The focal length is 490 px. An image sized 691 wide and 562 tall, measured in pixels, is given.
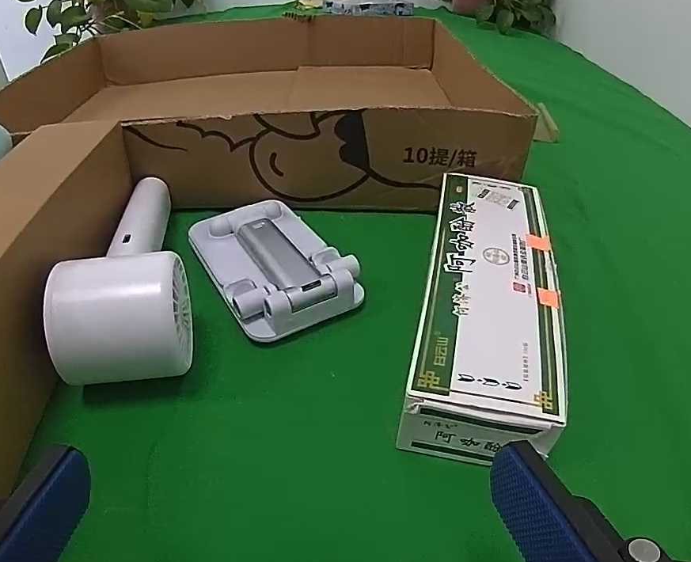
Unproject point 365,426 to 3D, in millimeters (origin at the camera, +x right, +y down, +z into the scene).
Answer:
(10, 69, 226)

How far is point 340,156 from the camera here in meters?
0.328

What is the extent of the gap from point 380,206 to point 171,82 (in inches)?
17.78

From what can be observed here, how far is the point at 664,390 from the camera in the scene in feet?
0.837

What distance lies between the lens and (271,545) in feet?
0.580

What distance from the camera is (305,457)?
0.211 m

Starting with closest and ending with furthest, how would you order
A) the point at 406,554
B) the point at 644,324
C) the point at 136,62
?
the point at 406,554, the point at 644,324, the point at 136,62

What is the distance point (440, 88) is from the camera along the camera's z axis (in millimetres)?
594

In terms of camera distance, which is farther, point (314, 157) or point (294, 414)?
point (314, 157)

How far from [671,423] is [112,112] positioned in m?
0.646

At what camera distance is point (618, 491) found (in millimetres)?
205

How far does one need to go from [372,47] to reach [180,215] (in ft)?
1.435

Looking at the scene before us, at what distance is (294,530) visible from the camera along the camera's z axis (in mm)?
183

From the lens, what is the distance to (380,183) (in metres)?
0.345

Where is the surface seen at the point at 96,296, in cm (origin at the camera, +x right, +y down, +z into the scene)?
(-10.8, 0.6, 19.4)

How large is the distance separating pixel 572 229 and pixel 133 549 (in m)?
0.396

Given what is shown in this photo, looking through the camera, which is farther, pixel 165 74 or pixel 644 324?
pixel 165 74

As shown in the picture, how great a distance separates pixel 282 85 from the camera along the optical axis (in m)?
0.596

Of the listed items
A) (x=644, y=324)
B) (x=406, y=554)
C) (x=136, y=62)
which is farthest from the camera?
(x=136, y=62)

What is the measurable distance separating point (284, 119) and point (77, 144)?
13.6 cm

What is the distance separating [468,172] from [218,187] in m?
0.180

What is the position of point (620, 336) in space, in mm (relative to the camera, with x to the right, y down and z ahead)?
(188, 35, 292)

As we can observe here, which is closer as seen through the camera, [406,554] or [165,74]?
[406,554]
